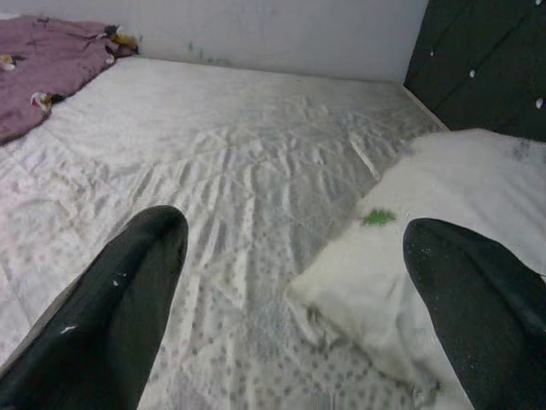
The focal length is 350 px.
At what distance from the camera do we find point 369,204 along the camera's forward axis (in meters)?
0.485

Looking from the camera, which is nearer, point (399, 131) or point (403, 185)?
point (403, 185)

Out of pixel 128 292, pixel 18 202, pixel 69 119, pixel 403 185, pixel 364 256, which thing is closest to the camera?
pixel 128 292

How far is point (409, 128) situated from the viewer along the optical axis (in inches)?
40.87

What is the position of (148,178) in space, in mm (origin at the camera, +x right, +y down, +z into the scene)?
(-249, -52, 677)

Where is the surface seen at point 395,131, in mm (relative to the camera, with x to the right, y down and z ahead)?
(344, -211, 1005)

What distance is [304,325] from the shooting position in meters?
0.447

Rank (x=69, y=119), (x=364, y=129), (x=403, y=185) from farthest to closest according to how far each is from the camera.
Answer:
(x=364, y=129) > (x=69, y=119) > (x=403, y=185)

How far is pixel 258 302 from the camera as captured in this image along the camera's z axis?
0.467 metres

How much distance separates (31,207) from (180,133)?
1.205 ft

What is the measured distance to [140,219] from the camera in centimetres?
8.8

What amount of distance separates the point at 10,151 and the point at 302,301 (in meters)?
0.677

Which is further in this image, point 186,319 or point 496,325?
point 186,319

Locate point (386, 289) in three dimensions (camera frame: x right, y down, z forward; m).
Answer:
(0.114, 0.088, 0.360)

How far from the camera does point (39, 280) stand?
45.6 cm

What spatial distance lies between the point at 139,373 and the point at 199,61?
1.448 metres

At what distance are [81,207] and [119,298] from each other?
23.76 inches

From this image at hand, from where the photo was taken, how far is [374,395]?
0.385 metres

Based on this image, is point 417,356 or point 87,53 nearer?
point 417,356

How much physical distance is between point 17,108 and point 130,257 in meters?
0.971

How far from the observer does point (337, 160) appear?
830mm

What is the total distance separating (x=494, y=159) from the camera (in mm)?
506

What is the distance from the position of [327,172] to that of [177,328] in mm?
481
